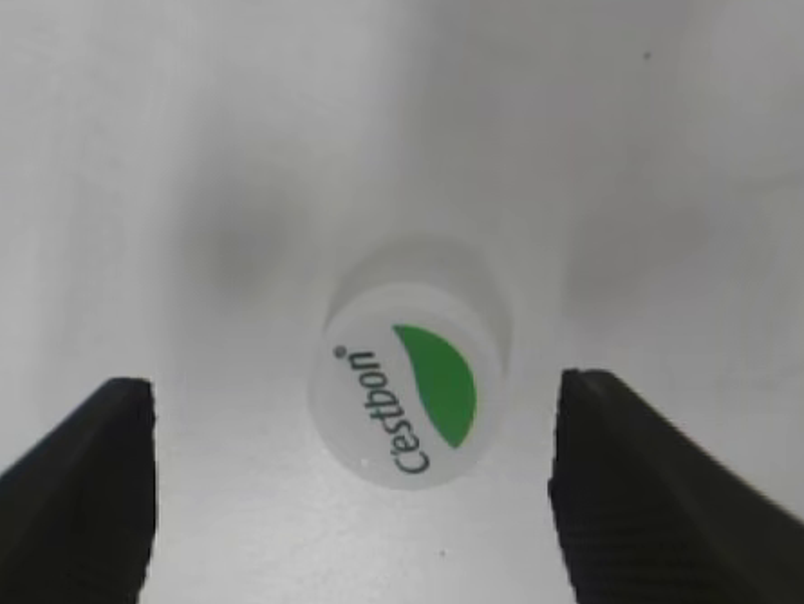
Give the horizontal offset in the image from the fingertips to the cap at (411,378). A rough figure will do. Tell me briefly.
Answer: It comes to 0.01 metres to the right.
